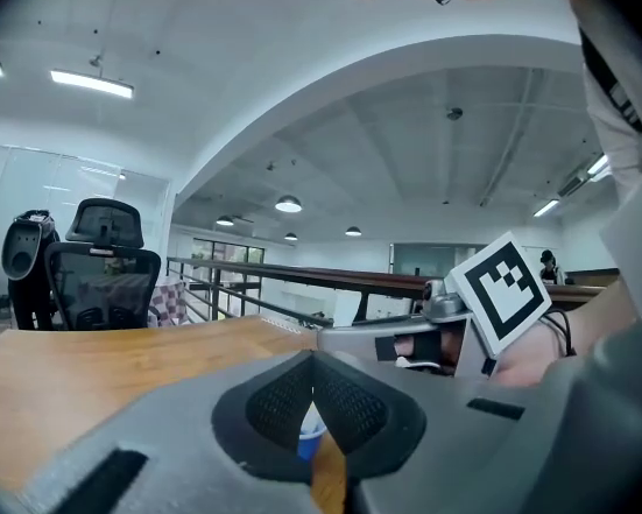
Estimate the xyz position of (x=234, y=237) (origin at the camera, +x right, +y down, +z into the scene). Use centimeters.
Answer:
(-316.2, -75.5, 602.2)

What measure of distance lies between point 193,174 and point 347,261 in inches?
223.46

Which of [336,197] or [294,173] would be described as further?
[336,197]

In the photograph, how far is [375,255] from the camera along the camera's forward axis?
6.43 m

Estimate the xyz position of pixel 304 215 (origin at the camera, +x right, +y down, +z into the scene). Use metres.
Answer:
(-0.657, -1.722, 7.066)

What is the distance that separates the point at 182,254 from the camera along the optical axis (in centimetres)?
493.1

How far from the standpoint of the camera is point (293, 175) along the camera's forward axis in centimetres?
452.1

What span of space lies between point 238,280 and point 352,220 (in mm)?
5254

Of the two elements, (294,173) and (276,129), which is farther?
(294,173)

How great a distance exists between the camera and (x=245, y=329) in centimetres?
58.2

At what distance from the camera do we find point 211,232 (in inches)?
210.98

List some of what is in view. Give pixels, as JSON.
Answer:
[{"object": "cup", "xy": [311, 439]}]

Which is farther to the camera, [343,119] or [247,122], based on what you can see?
[343,119]

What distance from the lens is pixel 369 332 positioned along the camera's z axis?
0.403ft

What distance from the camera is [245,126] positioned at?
1.28 m

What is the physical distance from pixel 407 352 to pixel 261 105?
1865 millimetres

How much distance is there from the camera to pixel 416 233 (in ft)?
19.11

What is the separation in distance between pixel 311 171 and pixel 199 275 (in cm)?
534.3
